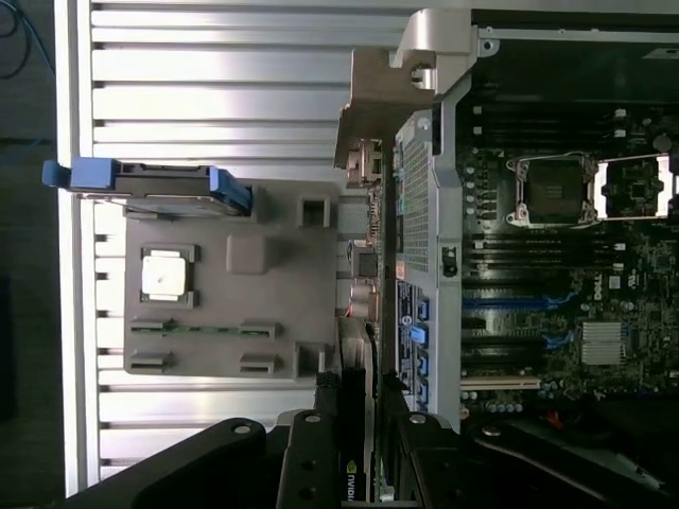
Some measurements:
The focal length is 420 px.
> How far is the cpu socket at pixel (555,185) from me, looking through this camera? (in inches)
16.9 in
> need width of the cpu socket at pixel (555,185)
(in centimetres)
8.1 cm
